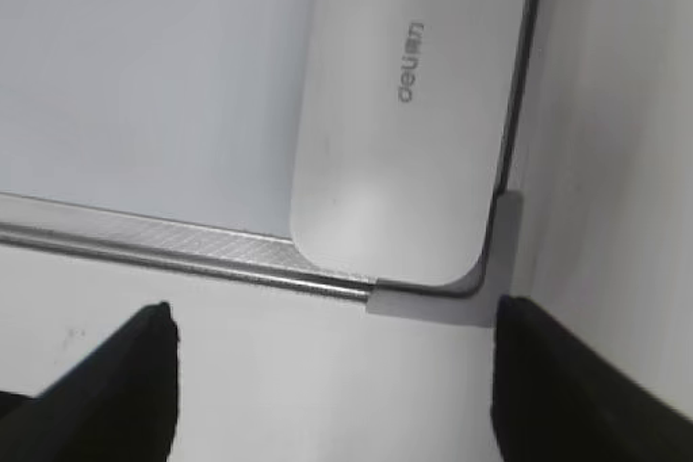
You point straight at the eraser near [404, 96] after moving 2.3 cm right and 2.1 cm up.
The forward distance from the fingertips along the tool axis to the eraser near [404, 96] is 9.5 cm.
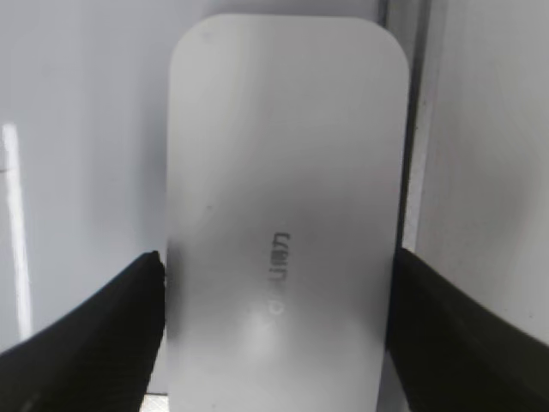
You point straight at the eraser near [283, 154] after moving 0.3 cm right and 3.7 cm up.
